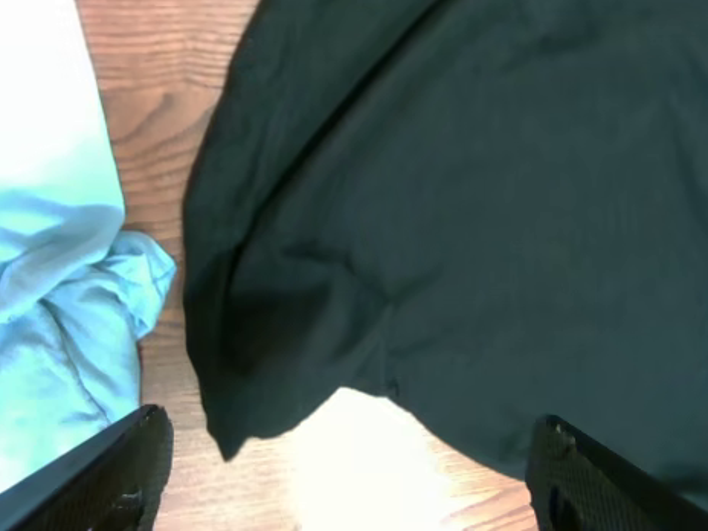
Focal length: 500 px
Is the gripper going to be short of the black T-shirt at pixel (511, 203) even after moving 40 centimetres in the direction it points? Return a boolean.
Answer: false
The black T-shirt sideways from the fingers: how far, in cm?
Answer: Probably 10.3 centimetres right.
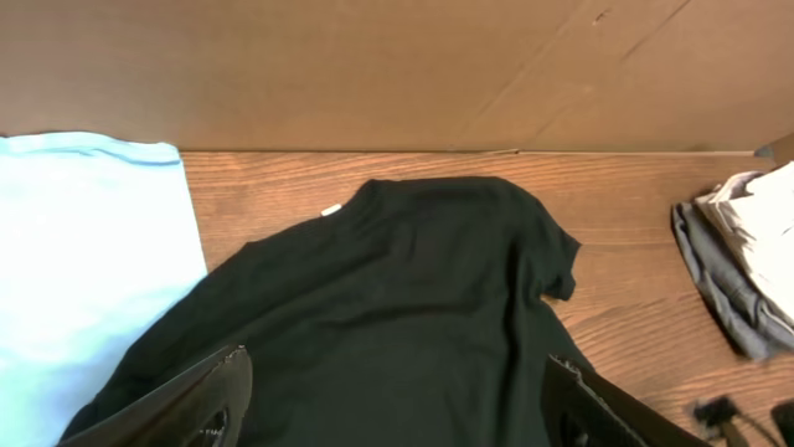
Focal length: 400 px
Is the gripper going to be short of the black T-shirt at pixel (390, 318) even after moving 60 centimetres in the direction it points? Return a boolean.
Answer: false
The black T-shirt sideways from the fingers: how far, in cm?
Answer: Probably 1.0 centimetres left.
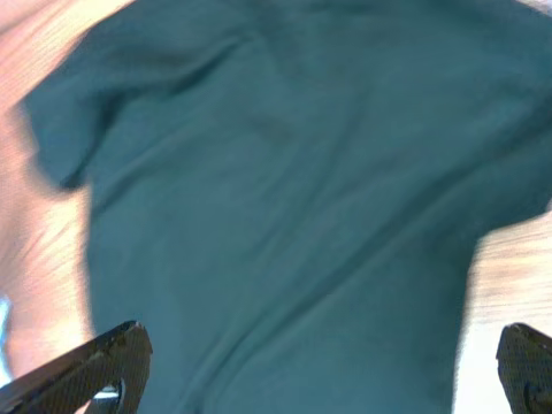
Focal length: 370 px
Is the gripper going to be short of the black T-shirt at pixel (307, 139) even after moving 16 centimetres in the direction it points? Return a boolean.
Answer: true
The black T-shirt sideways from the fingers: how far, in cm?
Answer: Probably 1.6 centimetres left.
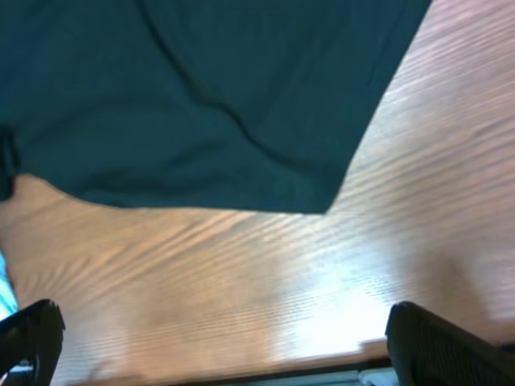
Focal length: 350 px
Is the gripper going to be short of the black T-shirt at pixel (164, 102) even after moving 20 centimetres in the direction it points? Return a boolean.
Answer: true
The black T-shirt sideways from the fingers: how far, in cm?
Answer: Probably 7.4 centimetres left.
